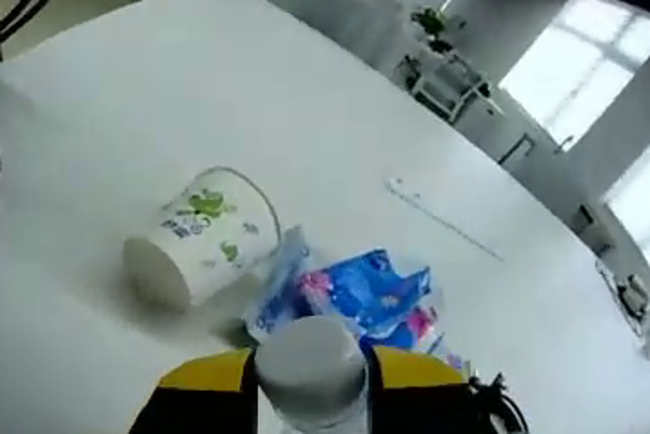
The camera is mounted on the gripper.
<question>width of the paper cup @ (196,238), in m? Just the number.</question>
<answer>0.055</answer>
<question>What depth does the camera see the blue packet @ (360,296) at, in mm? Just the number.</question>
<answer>279</answer>
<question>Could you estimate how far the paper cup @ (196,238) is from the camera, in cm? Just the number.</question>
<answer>19.3</answer>
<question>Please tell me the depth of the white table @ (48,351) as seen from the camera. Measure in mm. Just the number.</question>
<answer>147</answer>
